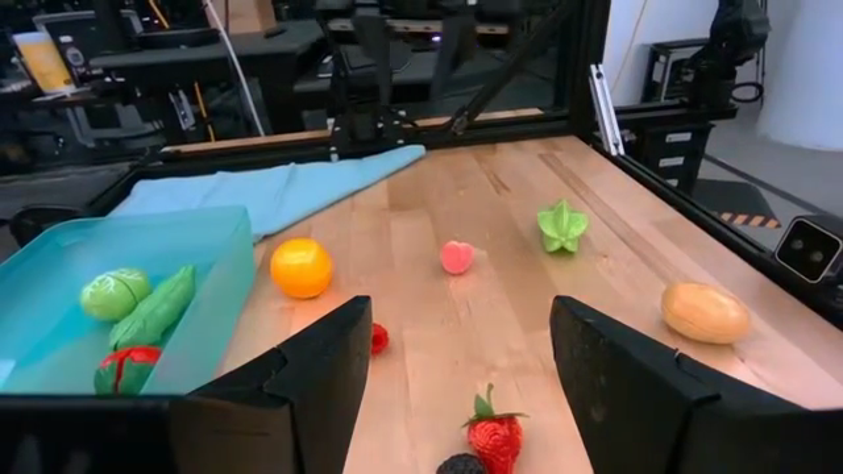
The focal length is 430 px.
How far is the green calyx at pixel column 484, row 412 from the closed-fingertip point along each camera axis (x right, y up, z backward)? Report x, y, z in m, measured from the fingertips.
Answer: (0.024, -0.082, -0.142)
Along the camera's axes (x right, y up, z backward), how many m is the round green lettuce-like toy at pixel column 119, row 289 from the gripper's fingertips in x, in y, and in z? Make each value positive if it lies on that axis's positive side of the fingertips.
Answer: (-0.273, -0.022, -0.252)
